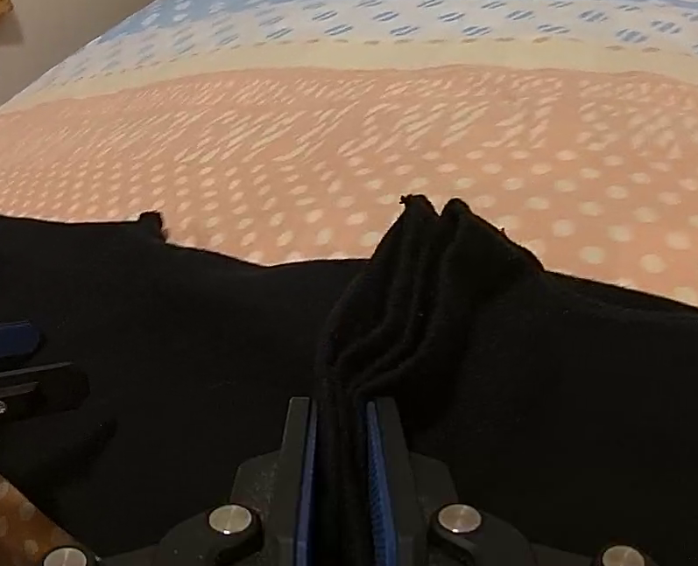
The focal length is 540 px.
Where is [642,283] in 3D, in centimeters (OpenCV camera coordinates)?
(10.8, 0.0, 17.7)

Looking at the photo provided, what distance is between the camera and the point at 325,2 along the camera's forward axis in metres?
0.604

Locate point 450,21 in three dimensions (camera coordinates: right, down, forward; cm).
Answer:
(10.2, -25.9, 48.5)

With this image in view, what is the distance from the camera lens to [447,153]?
281mm

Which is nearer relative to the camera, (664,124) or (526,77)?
(664,124)

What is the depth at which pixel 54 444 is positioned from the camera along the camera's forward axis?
204mm

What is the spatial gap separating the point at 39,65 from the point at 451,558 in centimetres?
195.0

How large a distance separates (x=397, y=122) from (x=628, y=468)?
0.873 ft

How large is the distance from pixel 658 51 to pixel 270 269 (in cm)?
36.6

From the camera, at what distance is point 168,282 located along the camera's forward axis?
245 millimetres

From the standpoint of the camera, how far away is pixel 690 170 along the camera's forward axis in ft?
0.710

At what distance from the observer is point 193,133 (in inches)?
16.44

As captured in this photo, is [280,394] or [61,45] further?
[61,45]

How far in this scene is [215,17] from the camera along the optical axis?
0.693 m

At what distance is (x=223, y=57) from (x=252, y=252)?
1.193 ft

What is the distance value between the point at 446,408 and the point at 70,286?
0.226 m

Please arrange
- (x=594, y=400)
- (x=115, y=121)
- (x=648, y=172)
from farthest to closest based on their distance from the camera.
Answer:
1. (x=115, y=121)
2. (x=648, y=172)
3. (x=594, y=400)

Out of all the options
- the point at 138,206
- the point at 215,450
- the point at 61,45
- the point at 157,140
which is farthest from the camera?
the point at 61,45

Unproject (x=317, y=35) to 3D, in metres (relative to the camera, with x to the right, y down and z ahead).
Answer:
(-0.032, -0.258, 0.520)

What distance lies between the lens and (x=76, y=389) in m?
0.184

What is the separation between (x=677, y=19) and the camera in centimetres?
41.2

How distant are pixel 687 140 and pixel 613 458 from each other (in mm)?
201

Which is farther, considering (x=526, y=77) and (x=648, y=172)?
(x=526, y=77)
